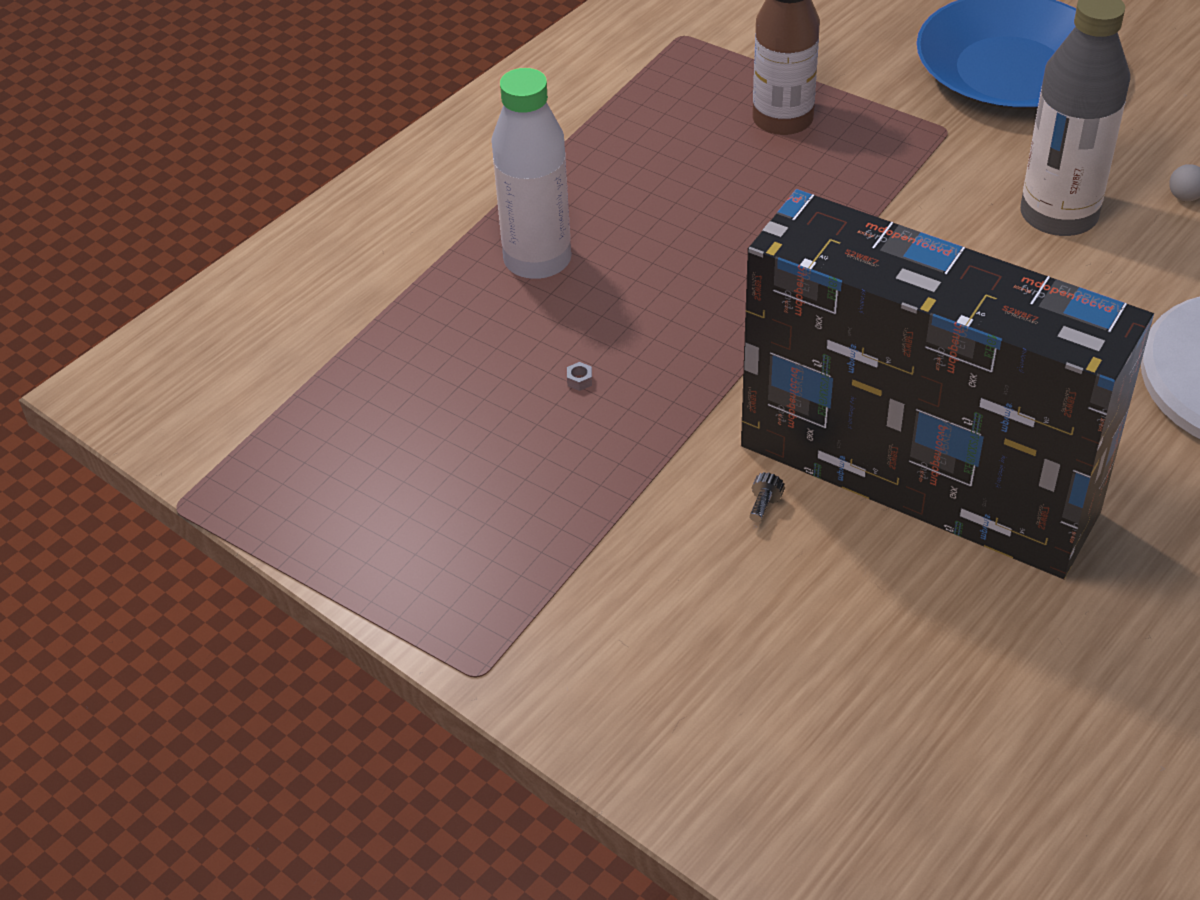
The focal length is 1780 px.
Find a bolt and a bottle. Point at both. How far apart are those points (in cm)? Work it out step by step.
Bolt: at (765, 493), depth ≈ 107.4 cm
Bottle: at (1077, 123), depth ≈ 117.0 cm
Gap in the image plane ≈ 32.3 cm
Depth gap = 117.0 - 107.4 = 9.6 cm
Total distance = sqrt(gap in the image plane^2 + depth gap^2) = sqrt(32.3^2 + 9.6^2) = 33.7 cm
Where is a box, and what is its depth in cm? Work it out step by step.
Pixel: (936, 378)
Opposite edges: (745, 320), (1117, 449)
Size in the image = sqrt((1117 - 745)^2 + (449 - 320)^2) = 394 px
Physical size ≈ 22.2 cm
Depth = focal length * physical size / size in the image = 1780 * 22.2 / 394 = 100.3 cm
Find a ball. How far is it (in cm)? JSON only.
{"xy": [1186, 182], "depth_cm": 124.3}
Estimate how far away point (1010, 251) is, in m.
1.232
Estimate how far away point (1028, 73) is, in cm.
136.2
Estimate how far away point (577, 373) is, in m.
1.162
